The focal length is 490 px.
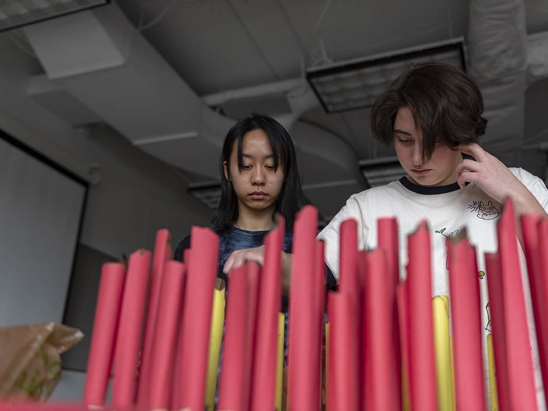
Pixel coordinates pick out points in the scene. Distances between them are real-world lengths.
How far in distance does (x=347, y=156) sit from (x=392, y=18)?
1460mm

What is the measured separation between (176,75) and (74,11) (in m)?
0.99

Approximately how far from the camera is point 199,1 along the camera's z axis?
2869mm

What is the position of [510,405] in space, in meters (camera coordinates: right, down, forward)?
(0.17, 0.14, 0.35)

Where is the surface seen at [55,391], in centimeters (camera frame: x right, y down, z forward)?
(-138, 118, 312)

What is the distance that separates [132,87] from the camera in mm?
2884

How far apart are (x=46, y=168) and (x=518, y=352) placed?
137 inches

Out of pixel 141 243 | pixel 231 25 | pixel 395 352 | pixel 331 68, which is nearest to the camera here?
pixel 395 352

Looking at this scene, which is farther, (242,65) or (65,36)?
(242,65)

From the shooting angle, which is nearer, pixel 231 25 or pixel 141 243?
pixel 231 25

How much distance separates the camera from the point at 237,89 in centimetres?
365

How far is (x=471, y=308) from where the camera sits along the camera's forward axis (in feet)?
1.19

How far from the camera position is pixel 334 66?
2.56 meters

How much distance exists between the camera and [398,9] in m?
2.89

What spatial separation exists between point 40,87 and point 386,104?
311 centimetres

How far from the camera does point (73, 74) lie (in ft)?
9.04

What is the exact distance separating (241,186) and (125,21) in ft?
6.99

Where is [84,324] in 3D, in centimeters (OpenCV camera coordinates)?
(-139, 87, 361)

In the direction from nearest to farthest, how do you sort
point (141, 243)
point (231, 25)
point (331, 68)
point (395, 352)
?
point (395, 352)
point (331, 68)
point (231, 25)
point (141, 243)

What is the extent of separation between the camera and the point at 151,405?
0.39m

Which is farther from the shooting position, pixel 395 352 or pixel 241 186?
pixel 241 186

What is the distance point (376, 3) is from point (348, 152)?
160cm

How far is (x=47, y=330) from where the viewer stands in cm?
48
